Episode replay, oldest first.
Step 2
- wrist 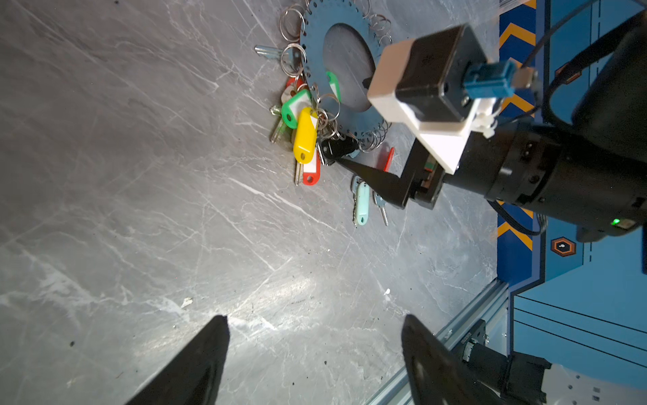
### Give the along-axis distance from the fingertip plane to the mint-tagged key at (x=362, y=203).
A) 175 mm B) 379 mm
A

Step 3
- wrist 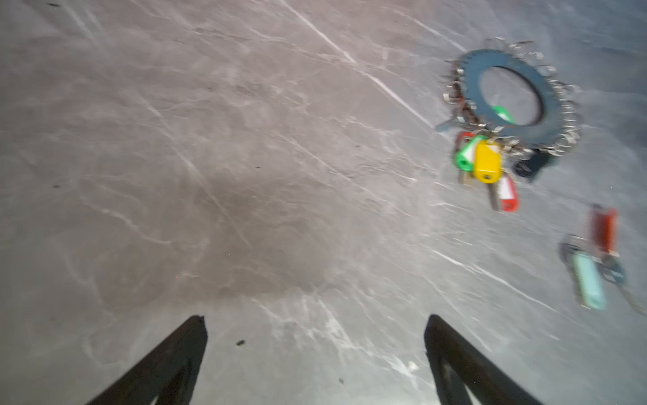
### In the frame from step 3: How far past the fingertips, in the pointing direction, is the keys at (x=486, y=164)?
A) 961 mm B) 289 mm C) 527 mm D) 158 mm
D

